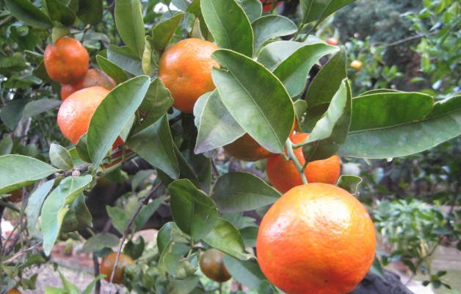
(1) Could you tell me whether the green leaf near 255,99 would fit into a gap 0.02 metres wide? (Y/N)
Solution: N.
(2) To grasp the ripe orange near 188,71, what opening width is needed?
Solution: 0.060 metres.
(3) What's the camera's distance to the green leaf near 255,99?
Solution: 0.430 metres.
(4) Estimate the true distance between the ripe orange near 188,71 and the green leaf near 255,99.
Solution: 0.082 metres.
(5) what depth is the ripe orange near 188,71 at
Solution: 0.487 metres.
